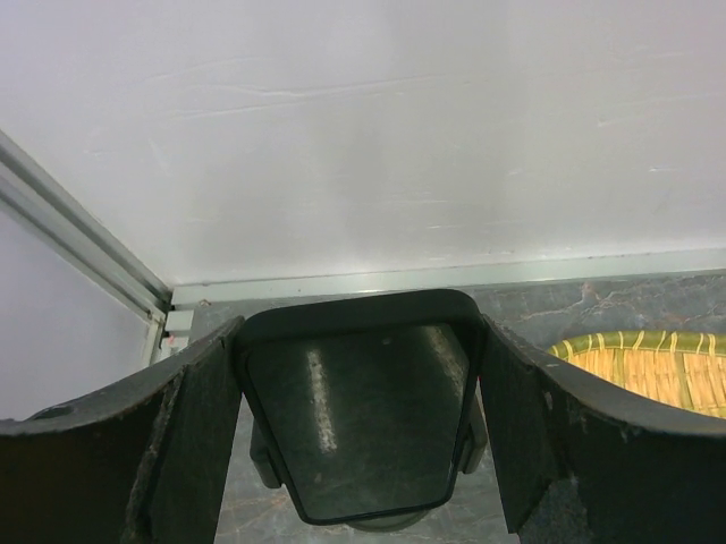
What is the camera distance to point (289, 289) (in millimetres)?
443

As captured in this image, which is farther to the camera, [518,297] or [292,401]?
[518,297]

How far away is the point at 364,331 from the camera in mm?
125

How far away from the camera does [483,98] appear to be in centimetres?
27.8

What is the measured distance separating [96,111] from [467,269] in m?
0.32

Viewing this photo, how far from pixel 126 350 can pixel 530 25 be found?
44.3 cm

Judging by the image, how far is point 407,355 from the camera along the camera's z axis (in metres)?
0.13

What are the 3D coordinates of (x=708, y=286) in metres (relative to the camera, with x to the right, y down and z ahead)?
(0.300, 0.011, 0.390)

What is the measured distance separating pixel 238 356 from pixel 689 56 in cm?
29.8

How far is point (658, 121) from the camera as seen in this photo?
0.967 feet

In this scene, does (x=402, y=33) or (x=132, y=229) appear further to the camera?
(x=132, y=229)

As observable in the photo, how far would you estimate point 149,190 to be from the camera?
1.147 feet

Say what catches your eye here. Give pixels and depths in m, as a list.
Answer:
- stand (351, 387): 0.141 m

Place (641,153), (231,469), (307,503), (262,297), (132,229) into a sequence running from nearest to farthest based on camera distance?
(307,503) < (641,153) < (231,469) < (132,229) < (262,297)

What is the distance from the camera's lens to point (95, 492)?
6.3 cm

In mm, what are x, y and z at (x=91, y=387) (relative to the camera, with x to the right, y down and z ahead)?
(-248, 102, 393)

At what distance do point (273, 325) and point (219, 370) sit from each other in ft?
0.06

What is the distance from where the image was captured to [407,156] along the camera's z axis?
321 millimetres
